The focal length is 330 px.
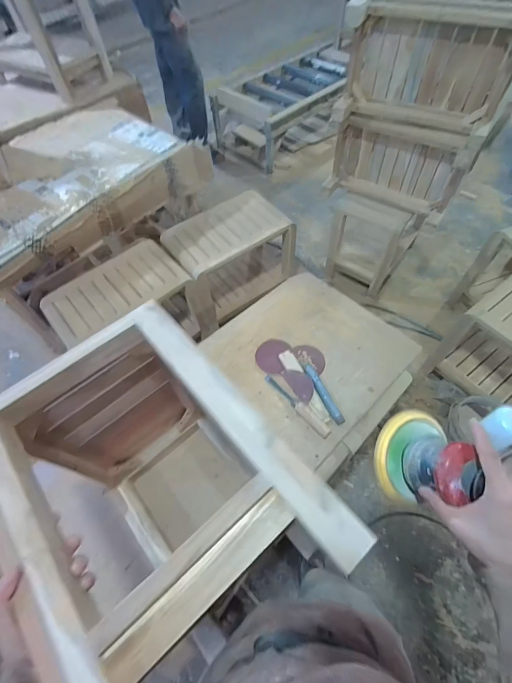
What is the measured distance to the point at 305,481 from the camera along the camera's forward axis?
1.198ft

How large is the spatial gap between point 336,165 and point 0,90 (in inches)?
62.06

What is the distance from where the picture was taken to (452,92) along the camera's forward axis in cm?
106.2

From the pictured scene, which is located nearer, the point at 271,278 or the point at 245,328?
the point at 245,328

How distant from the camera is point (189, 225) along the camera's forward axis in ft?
4.537

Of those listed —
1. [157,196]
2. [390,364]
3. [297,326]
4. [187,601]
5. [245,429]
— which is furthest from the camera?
[157,196]

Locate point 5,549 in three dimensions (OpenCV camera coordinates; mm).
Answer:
(-259, 216, 338)

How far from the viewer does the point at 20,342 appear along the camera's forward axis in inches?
71.00

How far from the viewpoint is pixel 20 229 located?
1056mm

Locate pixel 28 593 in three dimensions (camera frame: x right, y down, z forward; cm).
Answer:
(-22.0, 24.3, 31.6)

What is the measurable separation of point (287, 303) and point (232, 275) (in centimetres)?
61.8

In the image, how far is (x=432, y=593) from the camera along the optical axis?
1056 mm

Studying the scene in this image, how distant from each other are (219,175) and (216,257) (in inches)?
44.54

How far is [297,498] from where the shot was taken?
0.357 m

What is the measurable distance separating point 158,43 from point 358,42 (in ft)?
5.366

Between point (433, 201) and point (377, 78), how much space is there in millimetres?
486

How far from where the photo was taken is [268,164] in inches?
89.81

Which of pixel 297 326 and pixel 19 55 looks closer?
pixel 297 326

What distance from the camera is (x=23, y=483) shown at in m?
0.376

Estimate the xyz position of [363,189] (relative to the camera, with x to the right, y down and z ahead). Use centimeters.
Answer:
(46.8, -66.3, 142.3)

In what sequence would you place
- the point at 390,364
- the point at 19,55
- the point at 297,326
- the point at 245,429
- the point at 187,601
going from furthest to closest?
the point at 19,55 → the point at 297,326 → the point at 390,364 → the point at 245,429 → the point at 187,601

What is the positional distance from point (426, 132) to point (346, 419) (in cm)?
106.9

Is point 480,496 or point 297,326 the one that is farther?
point 297,326
